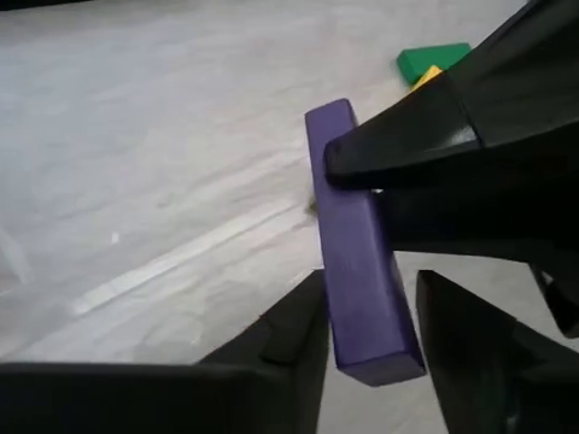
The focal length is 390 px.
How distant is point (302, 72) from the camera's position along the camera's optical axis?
34.1cm

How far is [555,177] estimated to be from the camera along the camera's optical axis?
8.4 cm

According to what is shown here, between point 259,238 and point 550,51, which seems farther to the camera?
point 259,238

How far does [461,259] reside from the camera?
32.5cm

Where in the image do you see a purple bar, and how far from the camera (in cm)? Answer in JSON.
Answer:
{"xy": [351, 229], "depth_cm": 9.5}

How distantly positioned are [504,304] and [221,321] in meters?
0.241

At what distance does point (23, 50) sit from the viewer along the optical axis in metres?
0.278

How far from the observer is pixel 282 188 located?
0.978 ft

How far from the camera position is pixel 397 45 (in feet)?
1.276

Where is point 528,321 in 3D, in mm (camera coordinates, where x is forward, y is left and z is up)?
(324, -211, -92)

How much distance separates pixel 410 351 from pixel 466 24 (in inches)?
18.63

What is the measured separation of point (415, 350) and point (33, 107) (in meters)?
0.283

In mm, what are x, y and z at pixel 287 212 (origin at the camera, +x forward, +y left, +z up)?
(293, 1, 3)

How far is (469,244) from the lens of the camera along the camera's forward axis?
11.6cm

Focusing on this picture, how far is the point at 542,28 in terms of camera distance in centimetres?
8.8

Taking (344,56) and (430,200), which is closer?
(430,200)

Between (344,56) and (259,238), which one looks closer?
(259,238)
